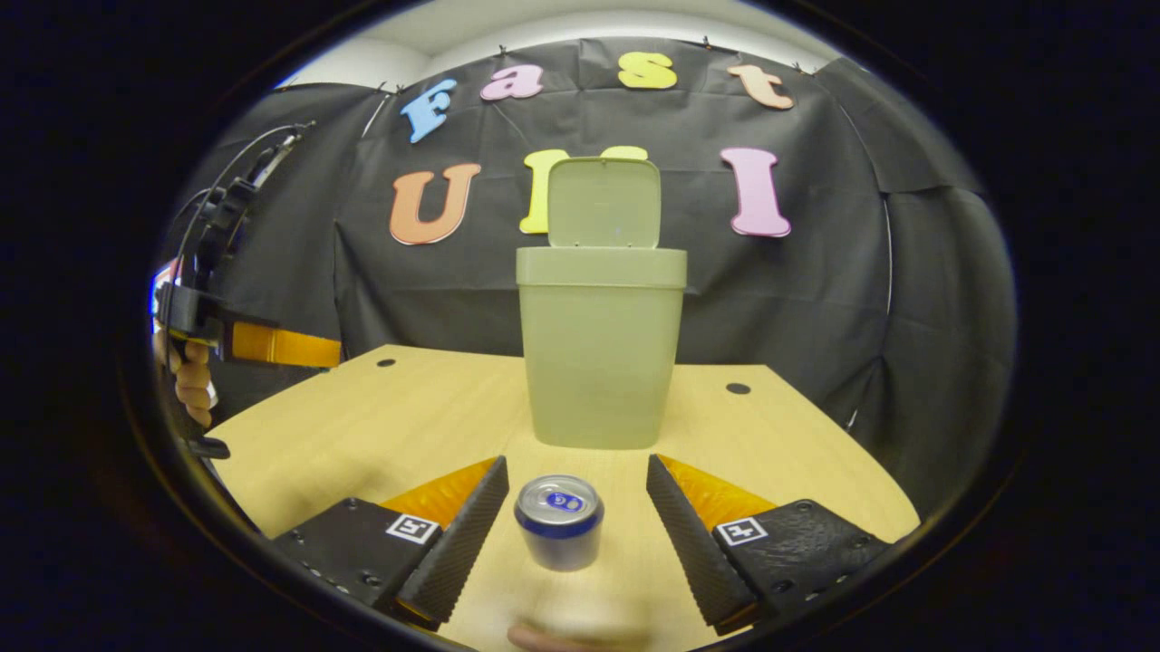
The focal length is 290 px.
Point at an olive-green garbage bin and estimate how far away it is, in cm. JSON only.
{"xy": [598, 353], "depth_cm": 33.0}
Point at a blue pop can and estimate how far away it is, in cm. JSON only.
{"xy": [559, 519], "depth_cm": 12.8}
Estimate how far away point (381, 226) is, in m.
0.708
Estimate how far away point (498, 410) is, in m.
0.477
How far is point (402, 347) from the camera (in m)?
0.809
